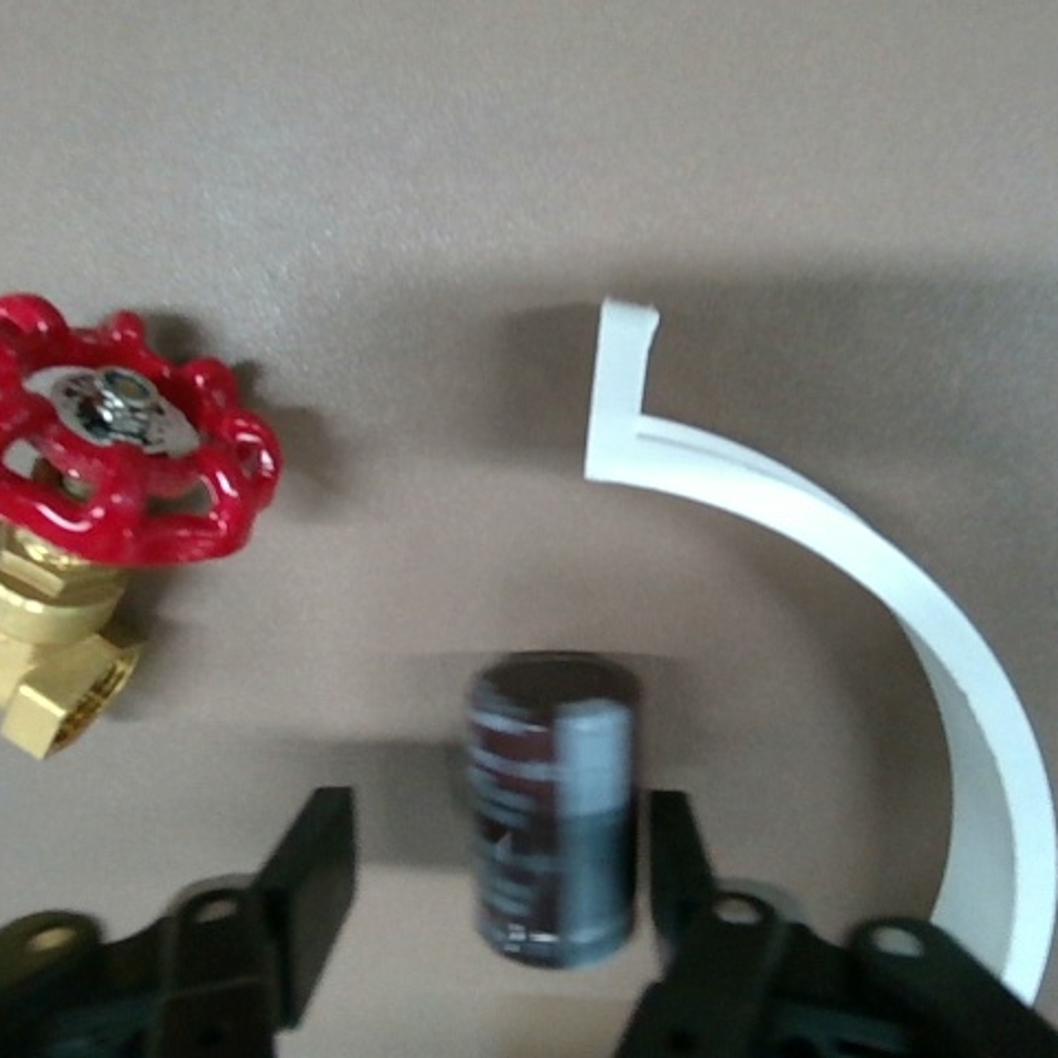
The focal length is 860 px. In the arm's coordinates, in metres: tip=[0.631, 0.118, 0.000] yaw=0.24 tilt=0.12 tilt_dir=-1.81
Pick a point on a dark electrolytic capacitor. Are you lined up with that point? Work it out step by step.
Dark electrolytic capacitor: pixel (549, 805)
Where the gripper would land: (497, 861)
Gap right in the image: about 0.011 m
Gap up in the image: about 0.024 m
Image right, in the arm's axes = (cos(yaw), sin(yaw)) = (cos(0.24), sin(0.24)) = (0.971, 0.238)
Image up, in the arm's axes = (-sin(yaw), cos(yaw)) = (-0.238, 0.971)
Move = gap right * image right + gap up * image up = 0.011 * (0.971, 0.238) + 0.024 * (-0.238, 0.971) = (0.005, 0.026) m
Goal = tip + move = (0.631, 0.118) + (0.005, 0.026) = (0.636, 0.144) m
Distance to move = sqrt(0.005^2 + 0.026^2) = 0.026 m
Lined up (within 0.02 m)? 0.026 >= 0.02, so no
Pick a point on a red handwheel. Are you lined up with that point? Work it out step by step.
Red handwheel: pixel (62, 508)
Where the gripper would land: (497, 861)
Gap right in the image: about -0.049 m
Gap up in the image: about 0.076 m
Image right, in the arm's axes = (cos(yaw), sin(yaw)) = (cos(0.24), sin(0.24)) = (0.971, 0.238)
Image up, in the arm's axes = (-sin(yaw), cos(yaw)) = (-0.238, 0.971)
Move = gap right * image right + gap up * image up = -0.049 * (0.971, 0.238) + 0.076 * (-0.238, 0.971) = (-0.066, 0.062) m
Goal = tip + move = (0.631, 0.118) + (-0.066, 0.062) = (0.565, 0.180) m
Distance to move = sqrt((-0.066)^2 + 0.062^2) = 0.091 m
Lined up (within 0.02 m)? 0.091 >= 0.02, so no
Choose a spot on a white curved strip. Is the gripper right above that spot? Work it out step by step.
White curved strip: pixel (898, 596)
Where the gripper would land: (497, 861)
Gap right in the image: about 0.065 m
Gap up in the image: about 0.058 m
Image right, in the arm's axes = (cos(yaw), sin(yaw)) = (cos(0.24), sin(0.24)) = (0.971, 0.238)
Image up, in the arm's axes = (-sin(yaw), cos(yaw)) = (-0.238, 0.971)
Move = gap right * image right + gap up * image up = 0.065 * (0.971, 0.238) + 0.058 * (-0.238, 0.971) = (0.049, 0.072) m
Goal = tip + move = (0.631, 0.118) + (0.049, 0.072) = (0.680, 0.190) m
Distance to move = sqrt(0.049^2 + 0.072^2) = 0.087 m
Lined up (within 0.02 m)? 0.087 >= 0.02, so no
